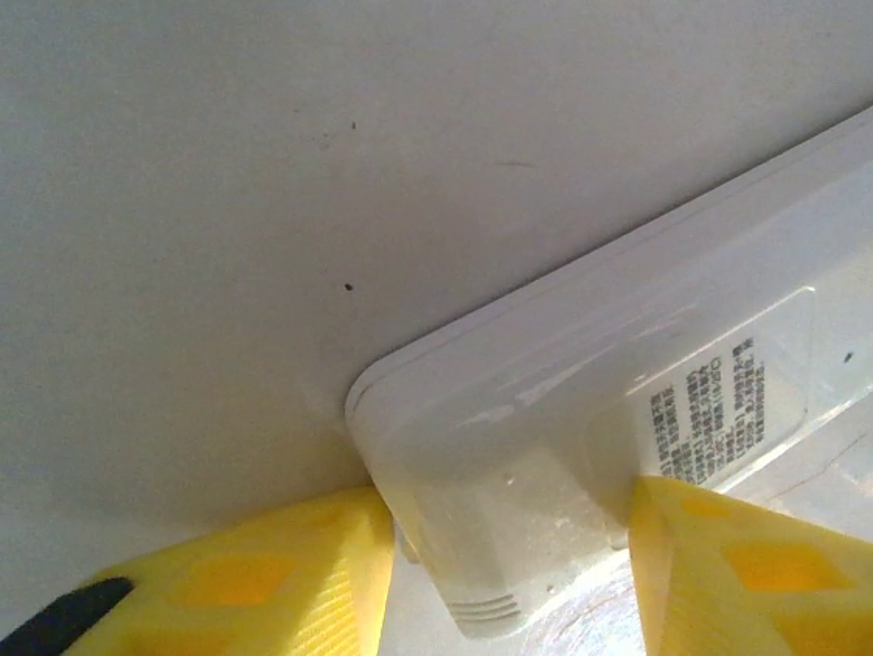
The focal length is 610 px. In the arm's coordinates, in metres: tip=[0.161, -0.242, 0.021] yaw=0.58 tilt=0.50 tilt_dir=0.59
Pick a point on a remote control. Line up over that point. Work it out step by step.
Remote control: pixel (668, 361)
Where the gripper would land: (508, 509)
Gap right in the picture ≈ 0.020 m
Gap up in the picture ≈ 0.025 m
Picture right, in the arm's axes = (cos(yaw), sin(yaw)) = (cos(0.58), sin(0.58)) = (0.836, 0.548)
Picture up, in the arm's axes = (-sin(yaw), cos(yaw)) = (-0.548, 0.836)
Move = gap right · picture right + gap up · picture up = 0.020 · (0.836, 0.548) + 0.025 · (-0.548, 0.836) = (0.003, 0.032) m
Target = tip + move = (0.161, -0.242) + (0.003, 0.032) = (0.164, -0.210) m
Length of the move = √(0.003² + 0.032²) = 0.032 m
Lined up before moving (within 0.02 m)? 0.032 ≥ 0.02, so no
